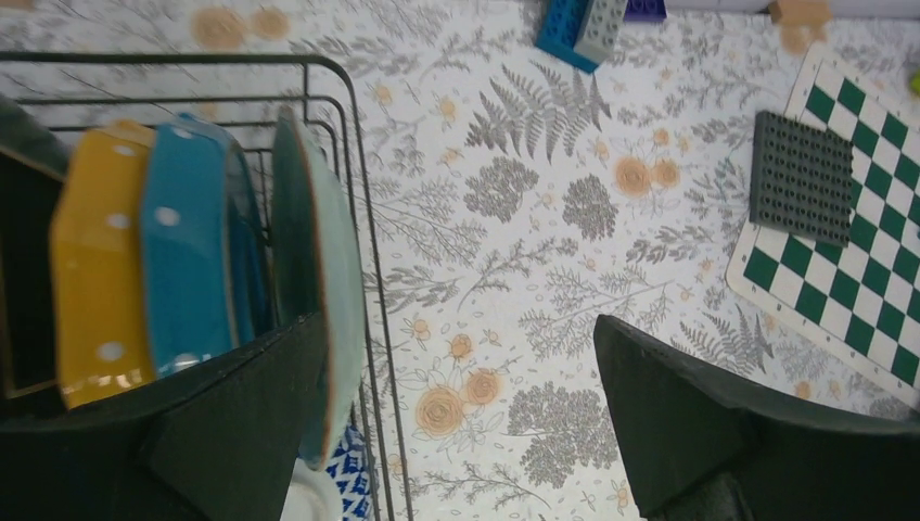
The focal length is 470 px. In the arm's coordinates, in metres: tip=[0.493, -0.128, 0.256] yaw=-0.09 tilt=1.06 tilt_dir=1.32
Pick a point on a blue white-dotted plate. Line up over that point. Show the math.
Blue white-dotted plate: at (346, 467)
Going straight down, the gripper lands at: (378, 334)
Offset right in the picture ≈ -0.024 m
Offset up in the picture ≈ -0.087 m
Picture right, in the arm's axes = (cos(yaw), sin(yaw)) = (cos(-0.09), sin(-0.09)) = (0.996, -0.090)
Picture up, in the arm's axes = (-sin(yaw), cos(yaw)) = (0.090, 0.996)
Move = offset right · picture right + offset up · picture up = -0.024 · (0.996, -0.090) + (-0.087) · (0.090, 0.996) = (-0.032, -0.084) m
New position = tip + move = (0.493, -0.128) + (-0.032, -0.084) = (0.461, -0.212) m
Distance to move = √((-0.032)² + (-0.084)²) = 0.090 m
Already lined up (within 0.02 m)? 0.090 ≥ 0.02, so no
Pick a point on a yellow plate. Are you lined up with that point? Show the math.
Yellow plate: at (103, 357)
Going straight down, the gripper lands at: (378, 334)
Offset right in the picture ≈ -0.114 m
Offset up in the picture ≈ -0.011 m
Picture right, in the arm's axes = (cos(yaw), sin(yaw)) = (cos(-0.09), sin(-0.09)) = (0.996, -0.090)
Picture up, in the arm's axes = (-sin(yaw), cos(yaw)) = (0.090, 0.996)
Move = offset right · picture right + offset up · picture up = -0.114 · (0.996, -0.090) + (-0.011) · (0.090, 0.996) = (-0.115, -0.001) m
New position = tip + move = (0.493, -0.128) + (-0.115, -0.001) = (0.378, -0.129) m
Distance to move = √((-0.115)² + (-0.001)²) = 0.115 m
Lined up (within 0.02 m)? 0.115 ≥ 0.02, so no
